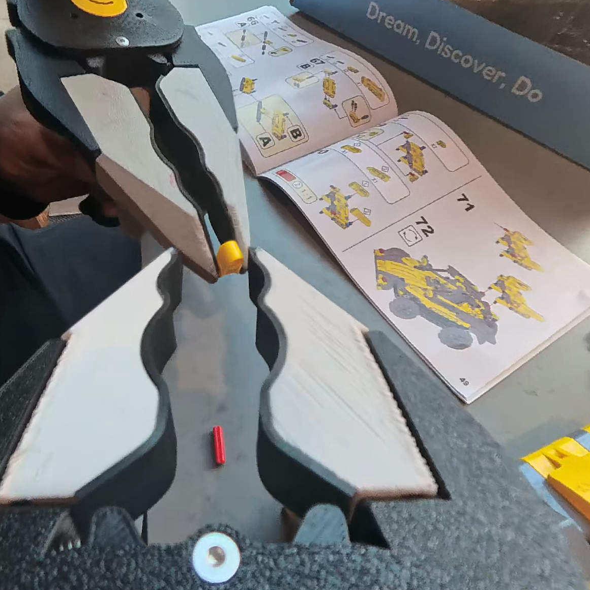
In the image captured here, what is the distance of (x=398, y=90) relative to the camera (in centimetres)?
35.2

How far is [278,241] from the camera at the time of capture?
25.3 cm

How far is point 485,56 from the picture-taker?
12.72 inches

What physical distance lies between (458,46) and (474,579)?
0.361m

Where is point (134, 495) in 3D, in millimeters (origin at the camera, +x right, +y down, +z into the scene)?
(-28, 34, 65)

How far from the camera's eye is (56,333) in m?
0.288

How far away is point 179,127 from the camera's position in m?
0.164

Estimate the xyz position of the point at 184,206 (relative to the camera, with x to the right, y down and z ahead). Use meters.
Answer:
(-0.042, -0.033, 0.147)

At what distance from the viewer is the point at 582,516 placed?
168 millimetres

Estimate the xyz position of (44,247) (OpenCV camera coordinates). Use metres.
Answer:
(-0.238, -0.045, 0.349)

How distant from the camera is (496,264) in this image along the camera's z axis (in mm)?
269

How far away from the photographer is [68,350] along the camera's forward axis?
82 mm

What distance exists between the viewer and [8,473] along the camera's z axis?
0.057 meters
